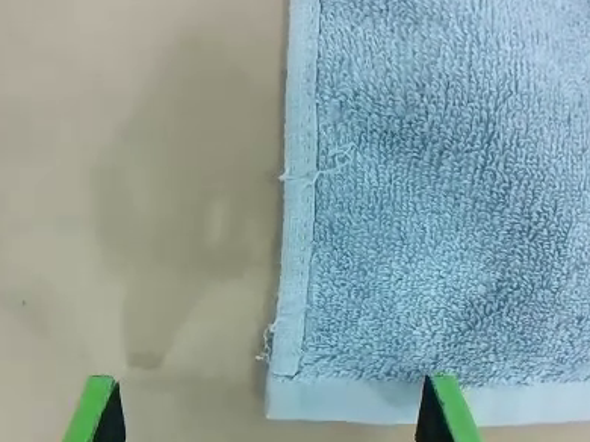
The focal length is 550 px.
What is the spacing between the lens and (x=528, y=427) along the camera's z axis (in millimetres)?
162

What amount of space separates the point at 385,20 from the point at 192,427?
0.423 feet

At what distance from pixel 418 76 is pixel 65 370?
5.12 inches

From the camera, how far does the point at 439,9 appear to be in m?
0.12

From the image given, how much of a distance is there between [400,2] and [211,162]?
0.195 ft

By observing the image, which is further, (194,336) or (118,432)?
(194,336)

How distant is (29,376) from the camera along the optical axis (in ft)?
0.51

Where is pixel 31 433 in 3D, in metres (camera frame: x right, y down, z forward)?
(-0.090, 0.073, 0.163)

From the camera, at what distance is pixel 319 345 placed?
0.491ft

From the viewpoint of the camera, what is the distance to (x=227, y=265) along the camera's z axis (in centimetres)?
14.2

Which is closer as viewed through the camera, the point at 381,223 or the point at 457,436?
the point at 457,436

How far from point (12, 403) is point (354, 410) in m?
0.11

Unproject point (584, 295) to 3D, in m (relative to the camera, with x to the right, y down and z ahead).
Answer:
(0.086, 0.021, 0.146)

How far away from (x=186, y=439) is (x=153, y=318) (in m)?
0.04

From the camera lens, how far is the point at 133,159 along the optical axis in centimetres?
13.2

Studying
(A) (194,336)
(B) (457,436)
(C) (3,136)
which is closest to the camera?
(B) (457,436)

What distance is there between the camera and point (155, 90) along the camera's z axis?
4.97 inches

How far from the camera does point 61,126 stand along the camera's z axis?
0.13 m

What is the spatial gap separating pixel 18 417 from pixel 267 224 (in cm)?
11.0

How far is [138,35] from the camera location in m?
0.12

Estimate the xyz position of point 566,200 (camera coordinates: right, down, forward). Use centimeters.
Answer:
(7.3, -0.6, 13.6)

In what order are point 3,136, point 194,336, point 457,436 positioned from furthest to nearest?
point 194,336 > point 3,136 > point 457,436
